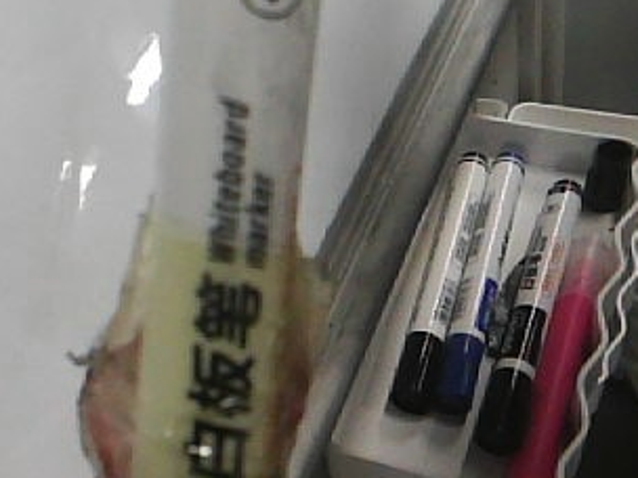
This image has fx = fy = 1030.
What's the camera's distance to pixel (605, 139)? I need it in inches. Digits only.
19.5

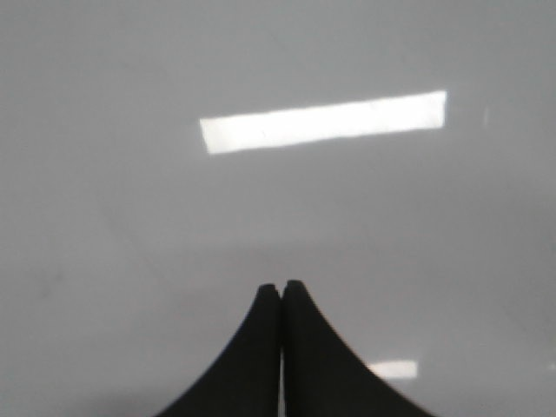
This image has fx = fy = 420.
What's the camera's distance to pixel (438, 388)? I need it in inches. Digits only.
7.2

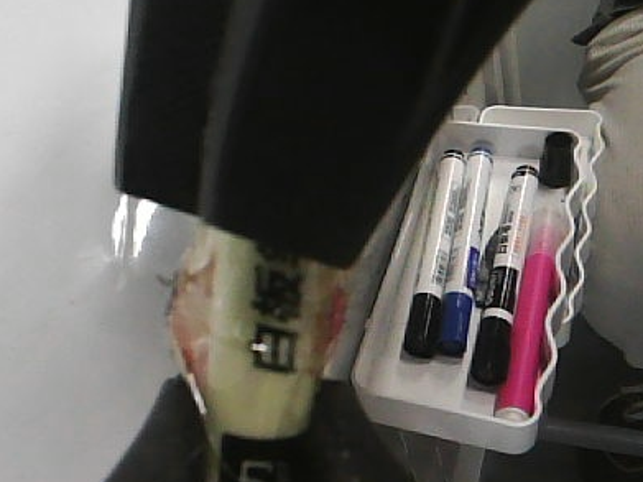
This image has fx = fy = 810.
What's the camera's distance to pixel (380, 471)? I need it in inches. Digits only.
3.5

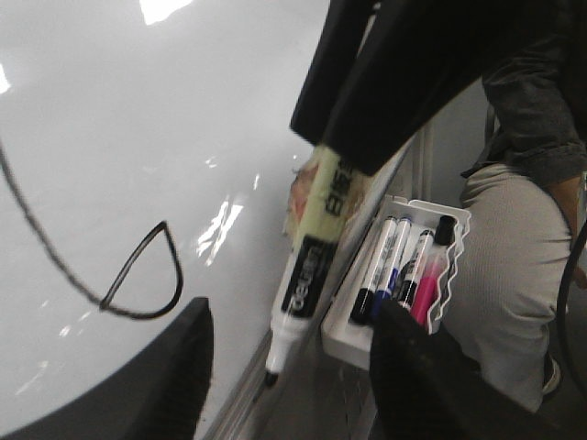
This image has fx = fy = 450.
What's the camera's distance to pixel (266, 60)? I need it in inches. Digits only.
12.1

